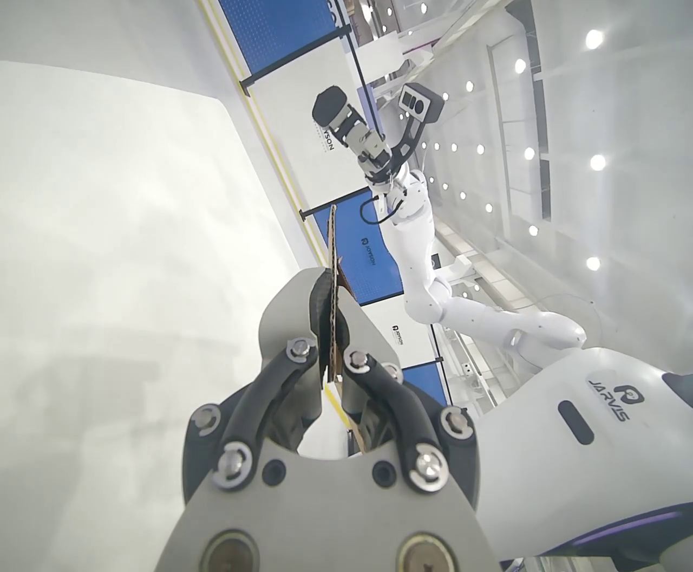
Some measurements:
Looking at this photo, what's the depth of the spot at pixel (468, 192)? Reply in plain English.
The camera is separated from the spot at pixel (468, 192) by 5833mm.
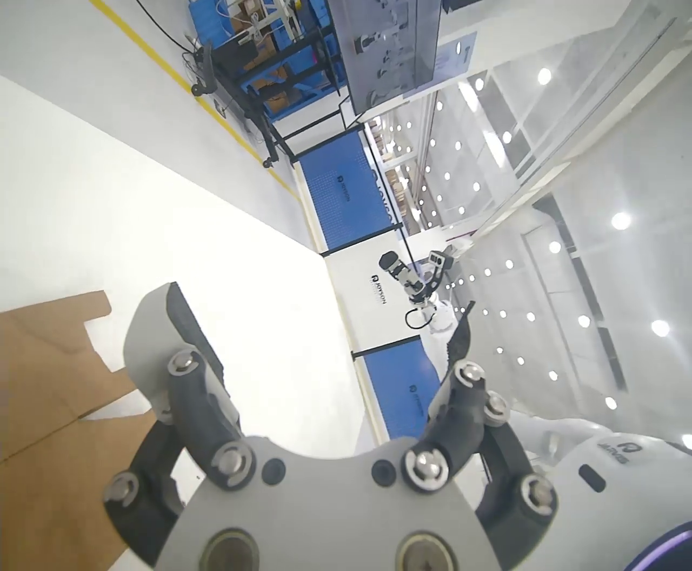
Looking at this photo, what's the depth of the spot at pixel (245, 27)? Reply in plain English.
The camera is separated from the spot at pixel (245, 27) by 2112mm.
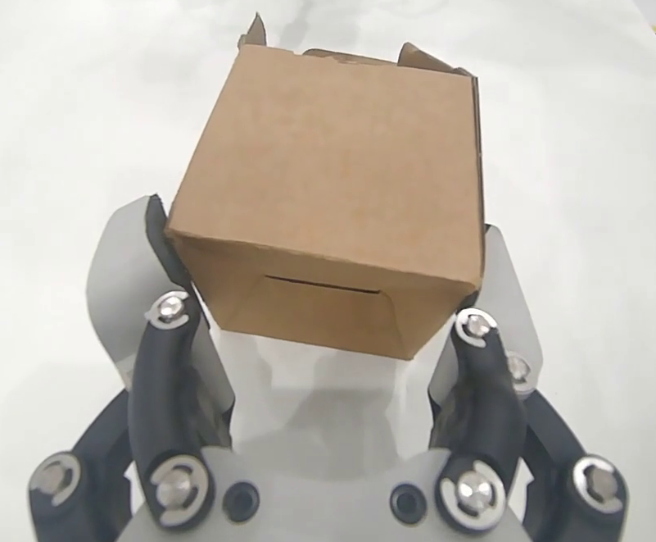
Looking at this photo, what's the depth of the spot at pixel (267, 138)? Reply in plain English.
The camera is separated from the spot at pixel (267, 138) by 110mm.
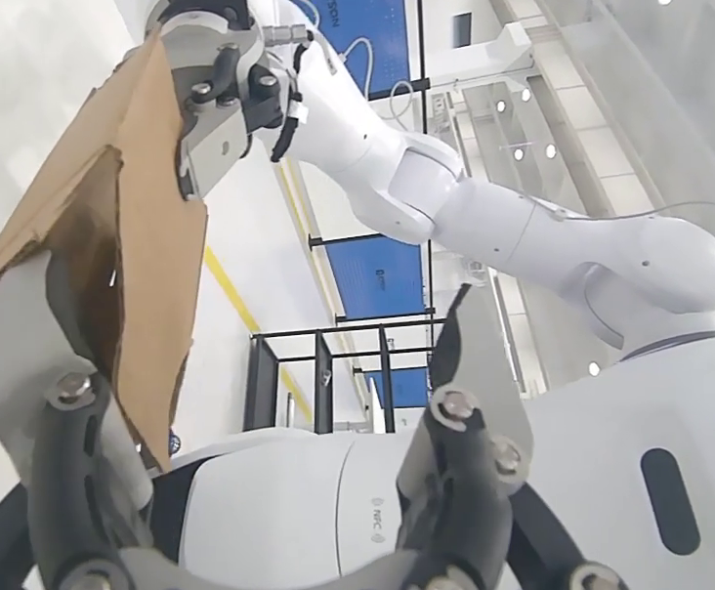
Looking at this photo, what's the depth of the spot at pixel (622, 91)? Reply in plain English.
The camera is separated from the spot at pixel (622, 91) by 5009mm.
